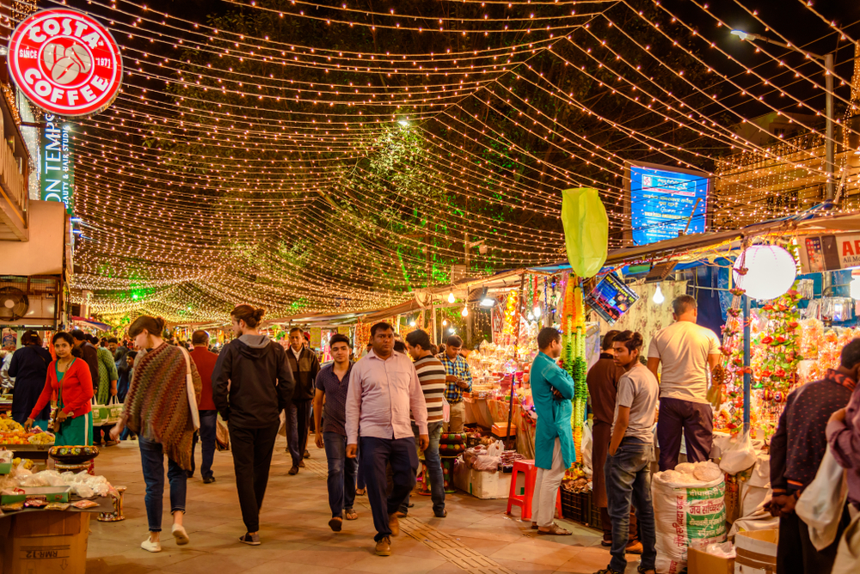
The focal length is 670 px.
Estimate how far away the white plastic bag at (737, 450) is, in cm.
526.2
